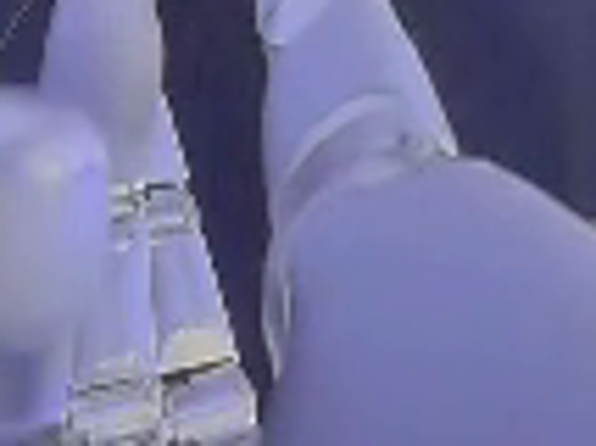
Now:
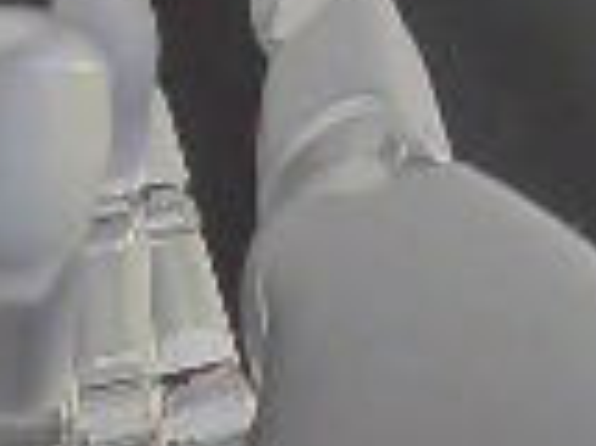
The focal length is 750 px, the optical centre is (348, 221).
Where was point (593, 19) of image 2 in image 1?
out of view
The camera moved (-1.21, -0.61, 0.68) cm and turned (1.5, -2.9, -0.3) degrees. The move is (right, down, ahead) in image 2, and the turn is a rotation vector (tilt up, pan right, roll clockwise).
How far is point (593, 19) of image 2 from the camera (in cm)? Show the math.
Same point in image 1: out of view, so can't triangulate
Depth ~ 122.0 cm
